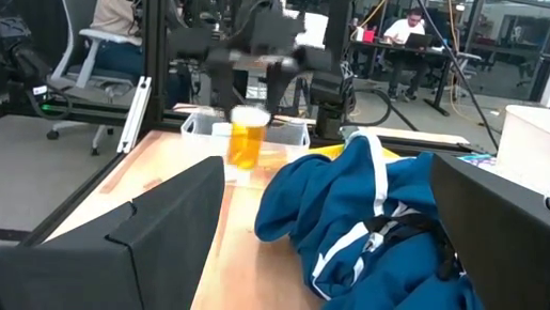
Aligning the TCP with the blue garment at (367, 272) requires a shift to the right.
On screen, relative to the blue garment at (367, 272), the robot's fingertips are higher.
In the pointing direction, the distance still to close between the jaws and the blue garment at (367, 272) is 13.0 cm.
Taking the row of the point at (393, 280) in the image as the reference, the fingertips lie above it.
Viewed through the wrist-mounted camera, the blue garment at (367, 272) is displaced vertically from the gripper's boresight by 16.7 cm down.
